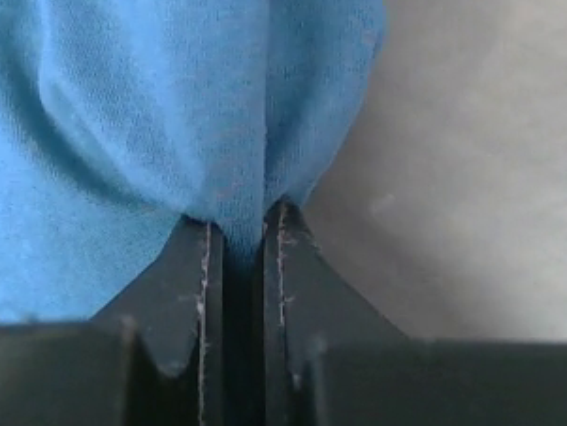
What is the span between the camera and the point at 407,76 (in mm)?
169

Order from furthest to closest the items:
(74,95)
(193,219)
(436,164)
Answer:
(436,164)
(74,95)
(193,219)

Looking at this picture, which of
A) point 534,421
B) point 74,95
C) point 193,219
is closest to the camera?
point 534,421

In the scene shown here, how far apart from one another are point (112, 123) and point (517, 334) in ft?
0.353

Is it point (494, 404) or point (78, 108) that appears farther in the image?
point (78, 108)

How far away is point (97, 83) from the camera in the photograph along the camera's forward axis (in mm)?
149

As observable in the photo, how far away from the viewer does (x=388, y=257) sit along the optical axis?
18.2 centimetres

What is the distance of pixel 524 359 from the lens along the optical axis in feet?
0.114

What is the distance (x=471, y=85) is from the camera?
6.57 inches

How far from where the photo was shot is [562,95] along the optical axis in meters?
0.164

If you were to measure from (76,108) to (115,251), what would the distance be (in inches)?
1.34

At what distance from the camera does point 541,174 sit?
17.0cm

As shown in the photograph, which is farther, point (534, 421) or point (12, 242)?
point (12, 242)

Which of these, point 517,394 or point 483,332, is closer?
point 517,394

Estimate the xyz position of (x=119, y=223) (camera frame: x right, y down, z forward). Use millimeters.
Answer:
(-37, 2, 166)

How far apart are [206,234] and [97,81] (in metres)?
0.051

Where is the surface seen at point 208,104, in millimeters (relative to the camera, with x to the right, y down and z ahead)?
(-14, -20, 132)

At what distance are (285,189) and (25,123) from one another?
0.071 metres

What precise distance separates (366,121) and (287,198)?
45mm

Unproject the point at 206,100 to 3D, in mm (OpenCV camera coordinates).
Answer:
(-14, -20, 132)

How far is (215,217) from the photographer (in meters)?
0.124

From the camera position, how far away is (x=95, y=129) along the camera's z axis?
15.2 cm

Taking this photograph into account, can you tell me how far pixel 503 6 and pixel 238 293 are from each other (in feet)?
0.295
